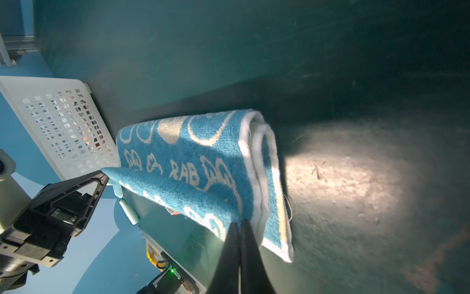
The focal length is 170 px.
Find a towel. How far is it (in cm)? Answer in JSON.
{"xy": [201, 163], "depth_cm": 13.5}
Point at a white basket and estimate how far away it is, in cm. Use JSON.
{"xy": [52, 105], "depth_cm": 28.7}
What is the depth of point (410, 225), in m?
0.088
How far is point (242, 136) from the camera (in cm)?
10.2
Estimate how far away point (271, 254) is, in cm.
18.0
